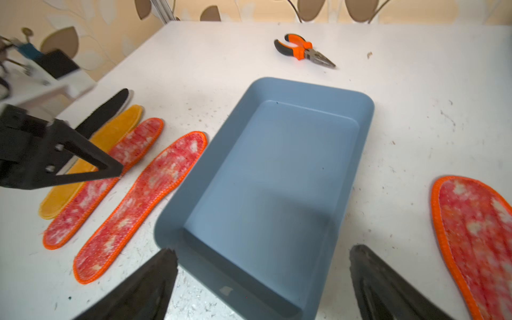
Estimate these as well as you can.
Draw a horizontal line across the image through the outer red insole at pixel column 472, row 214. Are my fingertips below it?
Yep.

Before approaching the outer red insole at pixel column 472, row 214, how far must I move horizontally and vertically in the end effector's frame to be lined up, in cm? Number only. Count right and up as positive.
[21.2, -4.0]

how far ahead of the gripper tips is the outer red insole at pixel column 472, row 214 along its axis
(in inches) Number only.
3.0

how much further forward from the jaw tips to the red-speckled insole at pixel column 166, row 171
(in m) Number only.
0.183

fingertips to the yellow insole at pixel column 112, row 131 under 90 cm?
Yep.

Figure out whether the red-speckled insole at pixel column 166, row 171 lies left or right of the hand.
left

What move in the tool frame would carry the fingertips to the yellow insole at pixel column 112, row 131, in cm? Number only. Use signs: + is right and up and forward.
[-30.9, -3.4, 29.0]

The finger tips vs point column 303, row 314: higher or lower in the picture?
Higher.

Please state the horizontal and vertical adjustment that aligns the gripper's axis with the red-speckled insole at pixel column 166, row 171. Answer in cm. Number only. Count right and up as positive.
[-15.2, -6.0]

